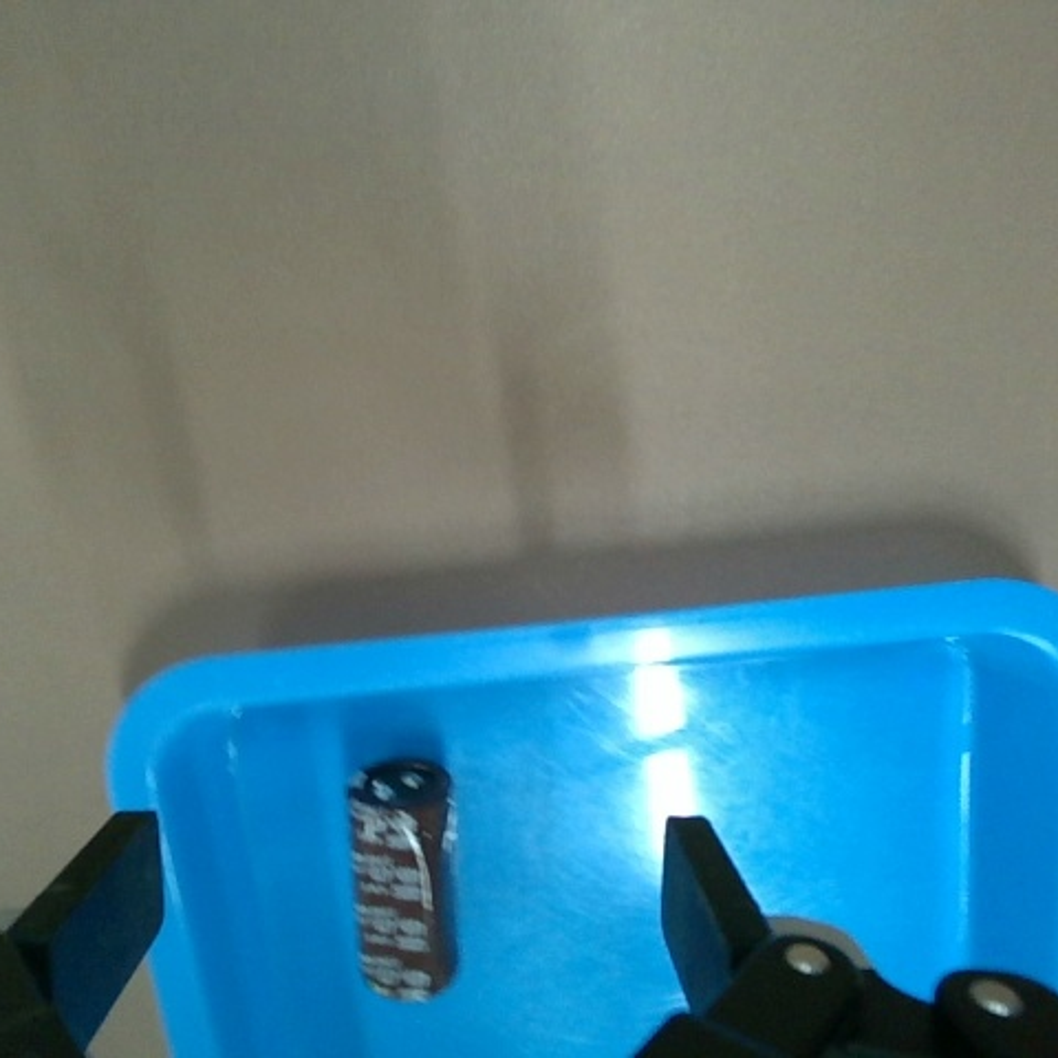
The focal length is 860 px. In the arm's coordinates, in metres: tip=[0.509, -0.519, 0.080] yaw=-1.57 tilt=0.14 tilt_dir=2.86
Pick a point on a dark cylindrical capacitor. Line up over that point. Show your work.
Dark cylindrical capacitor: at (402, 805)
Spot straight below the gripper: (441, 688)
Gap right in the image: about -0.010 m
Gap up in the image: about -0.023 m
Image right, in the arm's axes = (cos(yaw), sin(yaw)) = (cos(-1.57), sin(-1.57)) = (0.001, -1.000)
Image up, in the arm's axes = (-sin(yaw), cos(yaw)) = (1.000, 0.001)
Move = gap right * image right + gap up * image up = -0.010 * (0.001, -1.000) + (-0.023) * (1.000, 0.001) = (-0.023, 0.010) m
Target = tip + move = (0.509, -0.519) + (-0.023, 0.010) = (0.486, -0.509) m
Length of the move = sqrt((-0.023)^2 + 0.010^2) = 0.025 m
Lined up before the move (within 0.02 m)? 0.025 >= 0.02, so no
